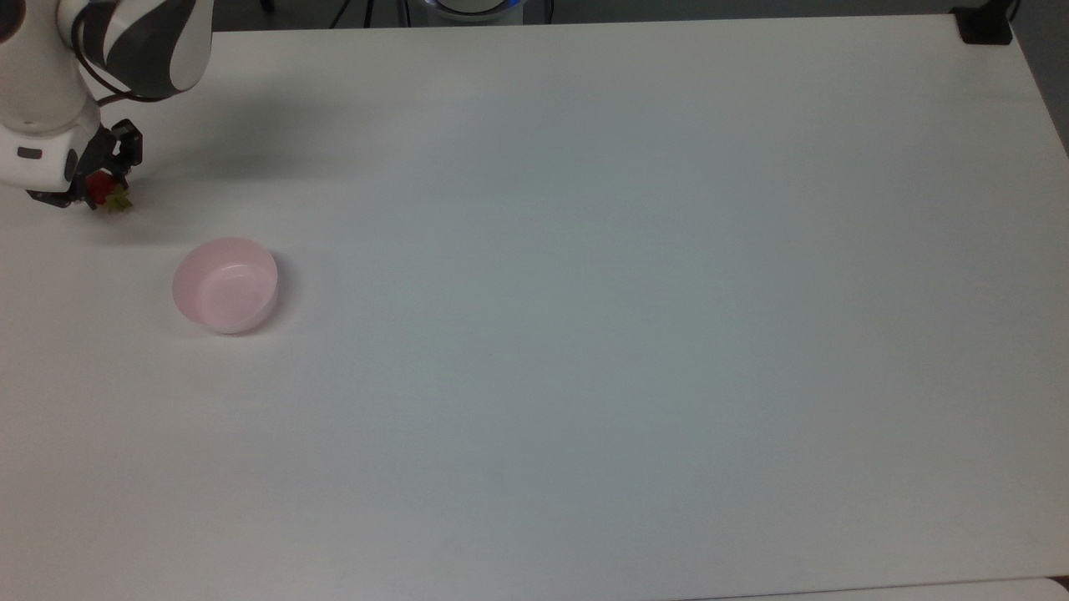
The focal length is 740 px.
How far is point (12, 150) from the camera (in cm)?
72.5
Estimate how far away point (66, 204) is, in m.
0.880
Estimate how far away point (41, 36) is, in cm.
64.2
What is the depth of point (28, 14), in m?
0.624
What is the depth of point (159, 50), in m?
0.680
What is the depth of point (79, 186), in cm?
86.5
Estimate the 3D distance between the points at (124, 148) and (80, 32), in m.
0.252
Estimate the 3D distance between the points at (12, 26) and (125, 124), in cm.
26.4
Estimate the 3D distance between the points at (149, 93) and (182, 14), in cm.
8.5
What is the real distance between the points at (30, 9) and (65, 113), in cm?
11.5
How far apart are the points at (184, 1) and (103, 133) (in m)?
0.217
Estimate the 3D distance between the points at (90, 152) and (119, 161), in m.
0.114
